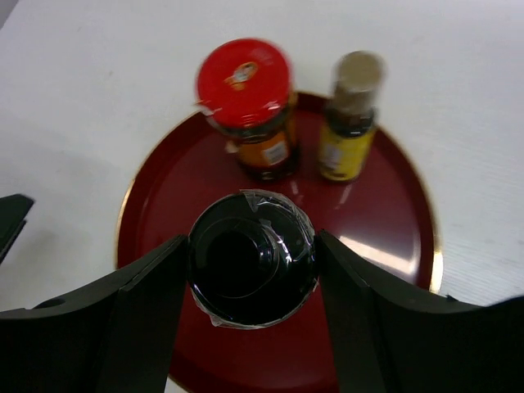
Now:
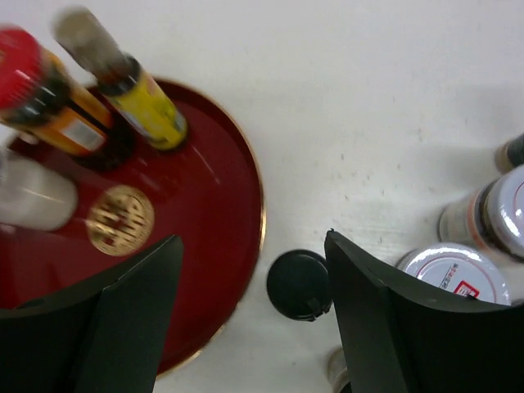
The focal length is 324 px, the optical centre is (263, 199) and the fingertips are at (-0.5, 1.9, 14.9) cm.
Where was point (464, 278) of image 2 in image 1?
out of view
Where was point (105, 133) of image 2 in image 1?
[290, 154]
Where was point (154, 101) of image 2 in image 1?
[365, 145]
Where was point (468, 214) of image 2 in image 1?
out of view
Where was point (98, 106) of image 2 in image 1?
[293, 127]
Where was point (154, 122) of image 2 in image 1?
[350, 161]
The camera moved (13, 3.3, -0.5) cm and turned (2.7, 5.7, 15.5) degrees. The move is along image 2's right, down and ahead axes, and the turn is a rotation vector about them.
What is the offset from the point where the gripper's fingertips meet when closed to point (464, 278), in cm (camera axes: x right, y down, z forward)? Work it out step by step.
Same point in image 1: out of view, so can't triangulate
Depth by eye ~ 18.5 cm
Right of the camera ~ 11.7 cm
Down from the camera ~ 4.6 cm
From the fingertips = (right, down, depth) - fingertips = (11.7, 4.6, 18.5) - (-0.5, 1.9, 14.9) = (12.2, 2.7, 3.6) cm
Between the fingers? no
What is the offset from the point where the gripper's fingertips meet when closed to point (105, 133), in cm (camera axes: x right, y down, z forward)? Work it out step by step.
Same point in image 1: (290, 154)
Lens distortion: small
With the camera's turn undone = (290, 154) rotated by (-2.7, -5.7, -15.5) degrees = (247, 168)
Disparity in x = 247 - 105 = 142 px
Pixels from centre = 247 - 263 = -16 px
Depth = (focal length * move right - pixels from centre * move ahead) / disparity = (324 * 13 - (-16) * (-0.5)) / 142 = (4212 - 8) / 142 = 4204 / 142 = 29.6 cm
Right of the camera ~ -14.6 cm
Down from the camera ~ -6.1 cm
From the fingertips = (right, down, depth) - fingertips = (-14.6, -6.1, 29.6) - (-0.5, 1.9, 14.9) = (-14.1, -8.0, 14.7) cm
Between the fingers? no
